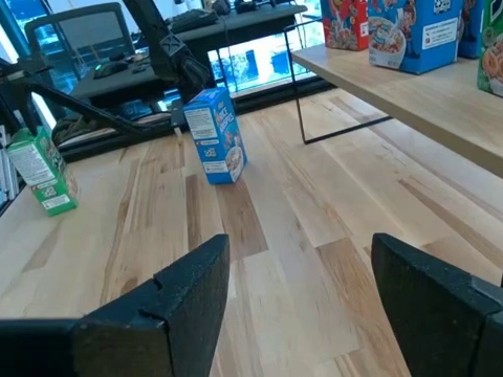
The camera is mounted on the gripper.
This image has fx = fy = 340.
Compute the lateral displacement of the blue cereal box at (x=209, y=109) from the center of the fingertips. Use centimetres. Left by 9.5 cm.
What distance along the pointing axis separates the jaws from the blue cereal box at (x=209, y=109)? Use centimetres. 35.5 cm.
